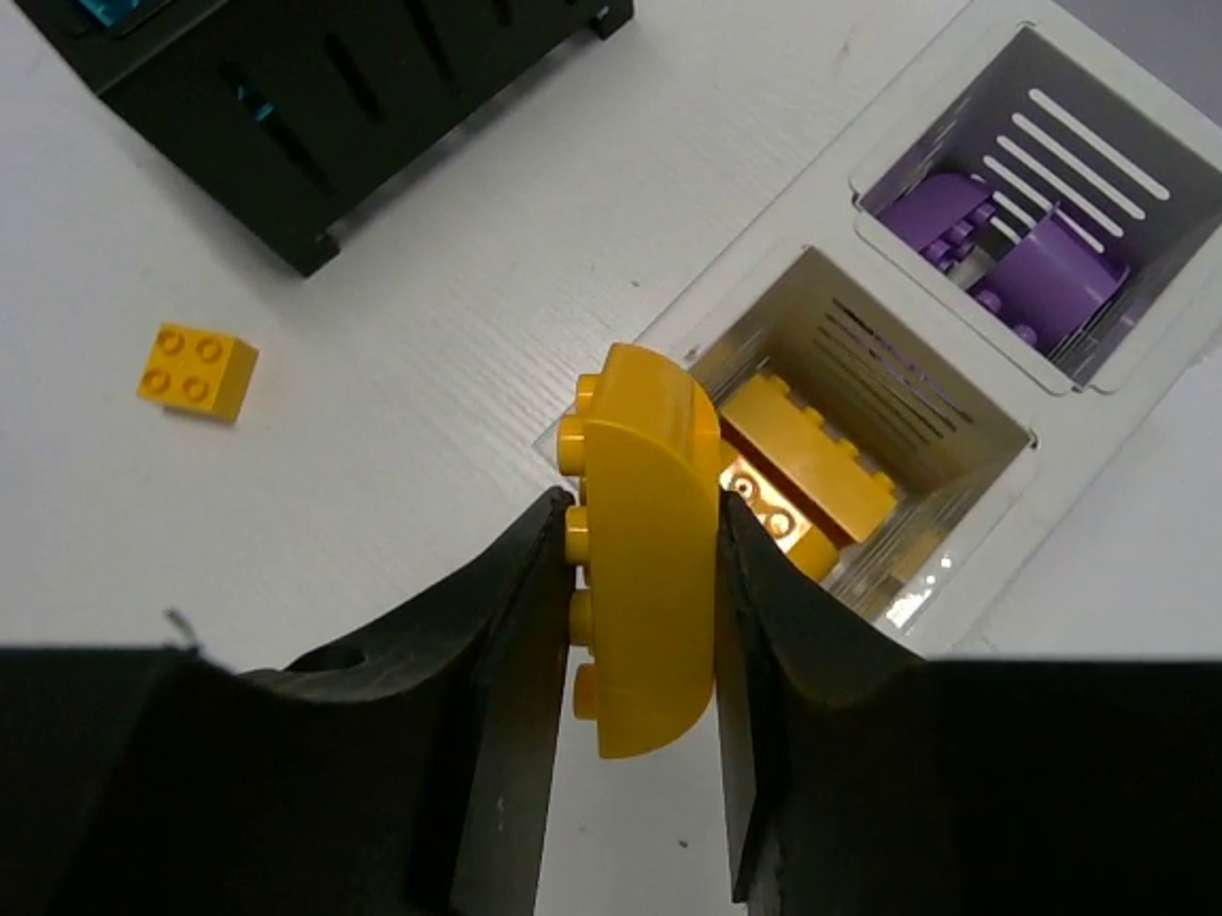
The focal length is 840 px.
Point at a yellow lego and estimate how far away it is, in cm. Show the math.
Pixel: (196, 372)
Edges: (185, 411), (210, 332)
Size in pixels = sqrt((210 - 185)**2 + (411 - 332)**2) = 83 px
Physical size ~ 3.2 cm
Depth = focal length * physical size / size in pixels = 840 * 3.2 / 83 = 32.4 cm
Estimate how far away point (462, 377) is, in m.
0.342
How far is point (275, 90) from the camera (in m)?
0.263
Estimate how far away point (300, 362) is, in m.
0.343
